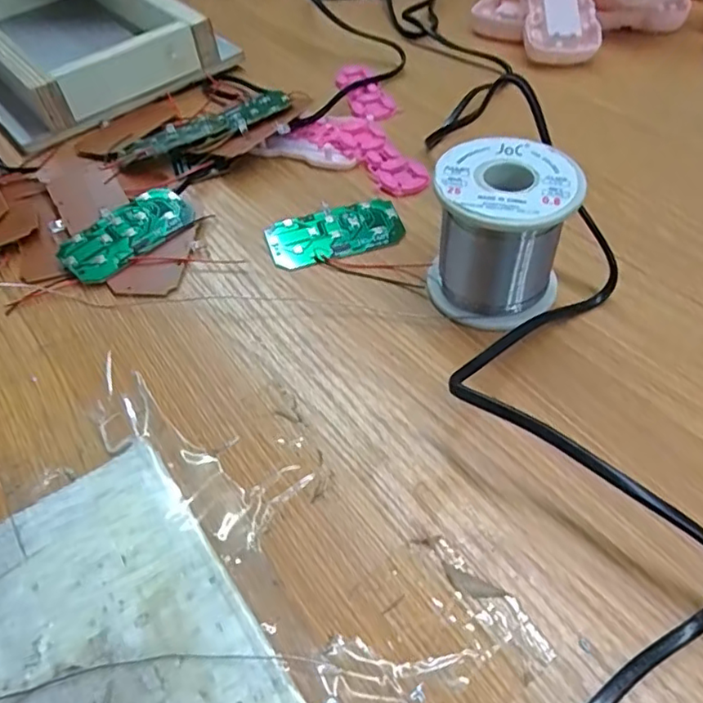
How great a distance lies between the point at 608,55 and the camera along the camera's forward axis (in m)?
0.462

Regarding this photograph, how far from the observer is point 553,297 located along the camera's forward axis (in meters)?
0.290

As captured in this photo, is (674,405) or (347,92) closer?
(674,405)

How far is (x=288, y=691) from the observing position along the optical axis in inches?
7.26

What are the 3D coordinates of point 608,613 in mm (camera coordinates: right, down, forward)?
(85, 87, 199)

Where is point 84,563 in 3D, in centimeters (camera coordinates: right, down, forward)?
(-9.6, 7.6, 21.5)

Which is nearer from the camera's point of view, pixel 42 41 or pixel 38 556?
pixel 38 556

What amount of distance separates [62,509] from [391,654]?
0.134 metres

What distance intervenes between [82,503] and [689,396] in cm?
25.2

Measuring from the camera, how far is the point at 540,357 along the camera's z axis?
26.6cm

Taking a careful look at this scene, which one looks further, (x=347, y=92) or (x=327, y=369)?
(x=347, y=92)

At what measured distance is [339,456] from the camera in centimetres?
24.3

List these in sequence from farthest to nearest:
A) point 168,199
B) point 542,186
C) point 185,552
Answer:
point 168,199 > point 542,186 > point 185,552

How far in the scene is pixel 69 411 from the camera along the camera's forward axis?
265mm

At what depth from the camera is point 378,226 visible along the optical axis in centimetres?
33.4

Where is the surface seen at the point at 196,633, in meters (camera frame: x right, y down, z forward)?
(-0.051, 0.092, 0.197)

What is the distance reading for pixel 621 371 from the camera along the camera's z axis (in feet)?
0.867

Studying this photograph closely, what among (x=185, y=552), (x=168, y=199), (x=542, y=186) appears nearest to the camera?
(x=185, y=552)

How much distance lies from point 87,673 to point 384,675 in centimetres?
9.4

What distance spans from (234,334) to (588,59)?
35.6 centimetres

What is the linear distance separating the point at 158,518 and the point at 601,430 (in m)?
0.178

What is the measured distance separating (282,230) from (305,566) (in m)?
0.188

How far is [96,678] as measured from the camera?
7.48 inches
